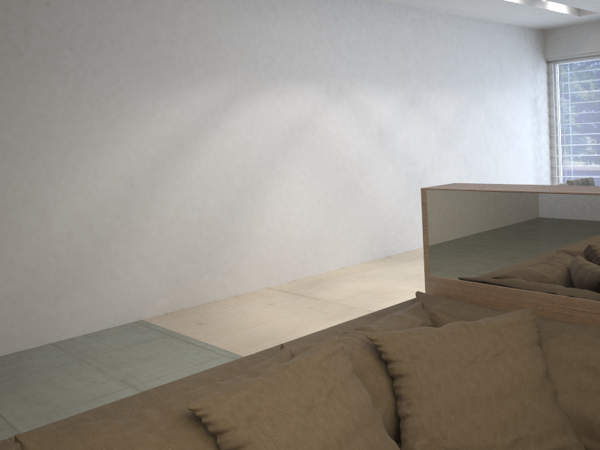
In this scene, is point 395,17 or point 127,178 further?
point 395,17

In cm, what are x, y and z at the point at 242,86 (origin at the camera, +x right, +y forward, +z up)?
(-46, 490, 110)

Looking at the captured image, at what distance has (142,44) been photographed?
4263 millimetres

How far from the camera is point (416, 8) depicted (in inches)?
251

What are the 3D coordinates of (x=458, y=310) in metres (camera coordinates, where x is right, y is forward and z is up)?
(0.49, 2.00, -0.26)

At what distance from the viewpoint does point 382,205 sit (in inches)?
244

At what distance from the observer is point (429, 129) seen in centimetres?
666

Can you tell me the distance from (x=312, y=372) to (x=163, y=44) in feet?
11.4

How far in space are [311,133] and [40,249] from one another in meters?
2.51

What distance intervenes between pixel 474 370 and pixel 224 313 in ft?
9.96

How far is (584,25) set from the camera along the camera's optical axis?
313 inches

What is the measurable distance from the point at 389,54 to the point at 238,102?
201 cm

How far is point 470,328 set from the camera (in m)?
1.71

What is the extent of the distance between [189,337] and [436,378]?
2.60 m

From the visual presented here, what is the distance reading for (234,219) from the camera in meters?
4.94

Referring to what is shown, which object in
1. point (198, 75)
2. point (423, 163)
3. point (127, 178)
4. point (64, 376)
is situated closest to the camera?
point (64, 376)

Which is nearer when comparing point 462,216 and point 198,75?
point 462,216

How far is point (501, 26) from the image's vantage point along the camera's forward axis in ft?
24.9

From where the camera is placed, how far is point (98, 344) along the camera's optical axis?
12.9ft

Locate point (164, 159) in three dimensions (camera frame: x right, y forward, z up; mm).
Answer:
(-975, 4461, 471)

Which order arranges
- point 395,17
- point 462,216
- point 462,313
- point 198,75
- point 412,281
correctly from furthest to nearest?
point 395,17, point 412,281, point 198,75, point 462,216, point 462,313

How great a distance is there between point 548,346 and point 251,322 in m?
2.73

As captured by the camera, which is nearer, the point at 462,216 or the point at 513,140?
the point at 462,216
